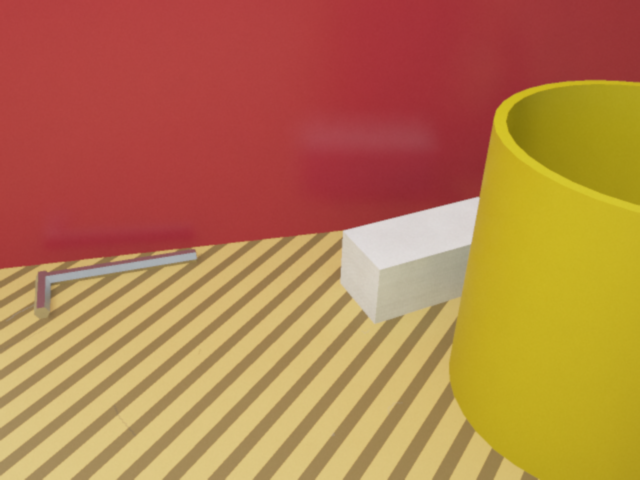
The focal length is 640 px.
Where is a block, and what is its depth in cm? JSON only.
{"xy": [408, 260], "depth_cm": 21.7}
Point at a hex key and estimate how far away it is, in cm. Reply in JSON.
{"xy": [101, 272], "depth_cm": 24.1}
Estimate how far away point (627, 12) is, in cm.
25.0
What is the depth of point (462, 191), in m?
0.279
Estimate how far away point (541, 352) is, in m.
0.156
